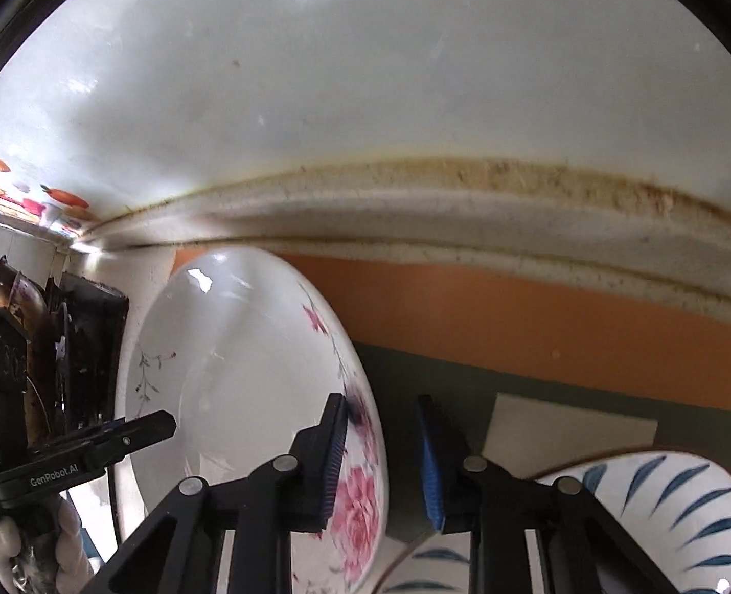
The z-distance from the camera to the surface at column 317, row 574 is 0.113 m.
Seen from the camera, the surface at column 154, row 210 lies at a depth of 0.190 m.
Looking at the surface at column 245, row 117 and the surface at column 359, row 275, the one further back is the surface at column 359, row 275.
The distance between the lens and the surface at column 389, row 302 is 0.140 m.
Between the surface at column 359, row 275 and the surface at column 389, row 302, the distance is 0.022 m.
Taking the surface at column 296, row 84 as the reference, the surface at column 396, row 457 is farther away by 0.042 m.
